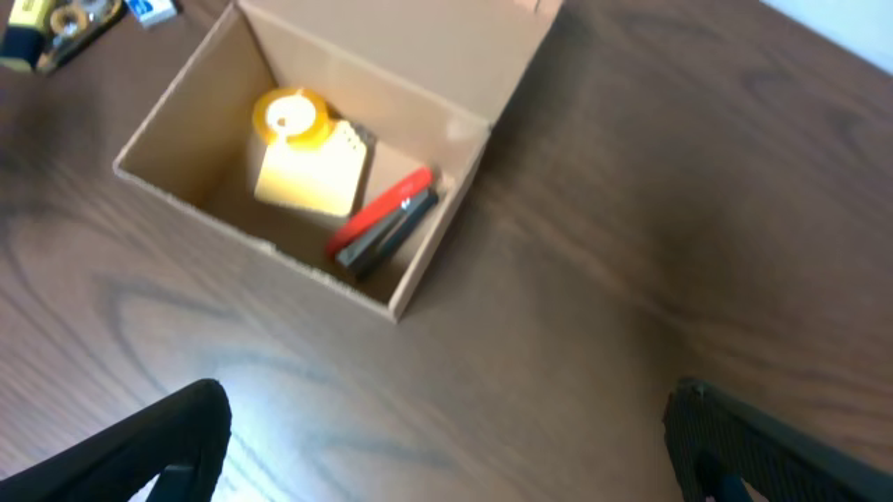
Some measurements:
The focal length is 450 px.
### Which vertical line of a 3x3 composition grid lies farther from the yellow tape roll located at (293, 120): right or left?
right

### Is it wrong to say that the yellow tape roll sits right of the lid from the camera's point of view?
yes

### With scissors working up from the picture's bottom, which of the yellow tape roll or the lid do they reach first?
the yellow tape roll

